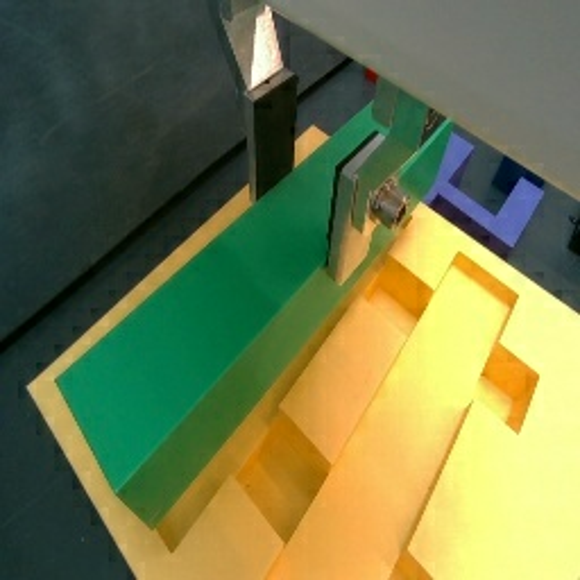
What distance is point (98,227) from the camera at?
about 27.3 cm

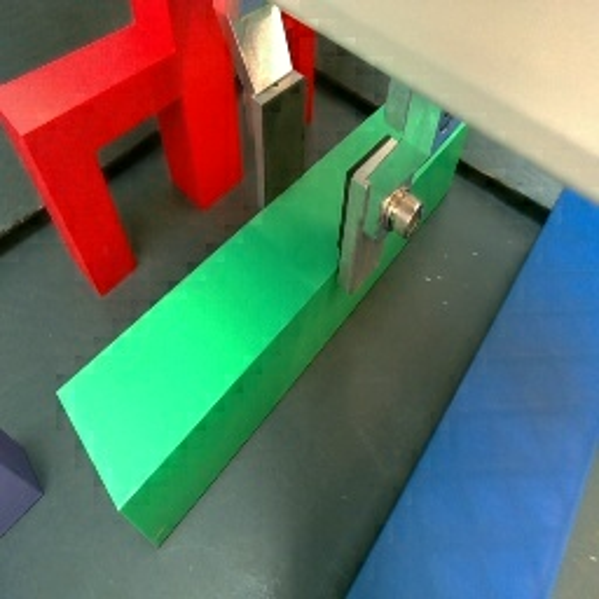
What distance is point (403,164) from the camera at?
about 12.3 cm

